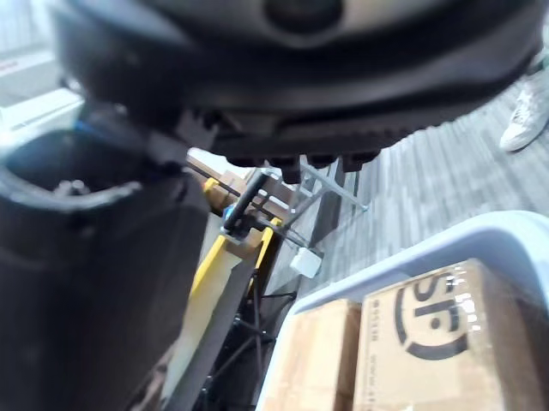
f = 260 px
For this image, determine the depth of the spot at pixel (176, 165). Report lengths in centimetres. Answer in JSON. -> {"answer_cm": 5.9}
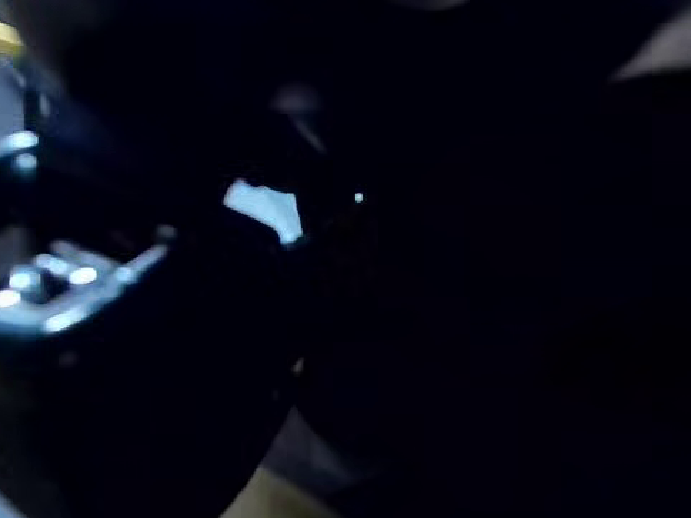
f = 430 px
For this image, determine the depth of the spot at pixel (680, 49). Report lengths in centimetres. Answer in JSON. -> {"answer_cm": 5.1}
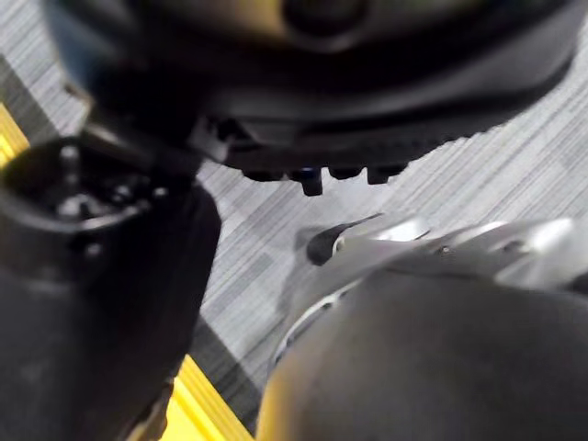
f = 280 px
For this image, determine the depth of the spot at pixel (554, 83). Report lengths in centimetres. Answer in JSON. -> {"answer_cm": 6.1}
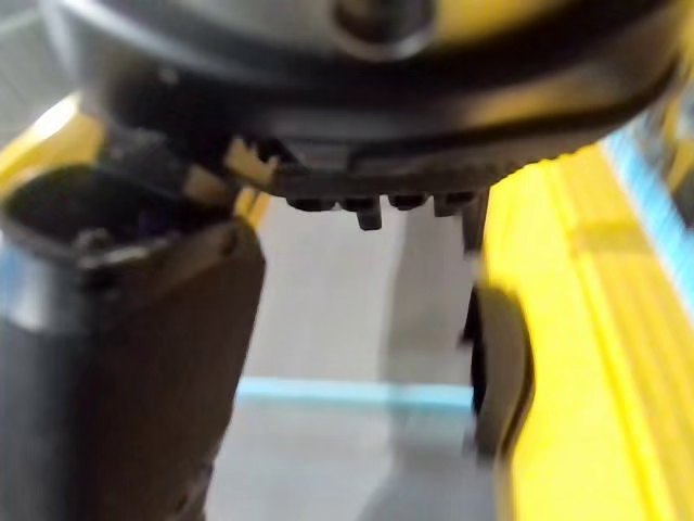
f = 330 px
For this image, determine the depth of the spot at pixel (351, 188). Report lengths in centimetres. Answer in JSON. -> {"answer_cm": 7.8}
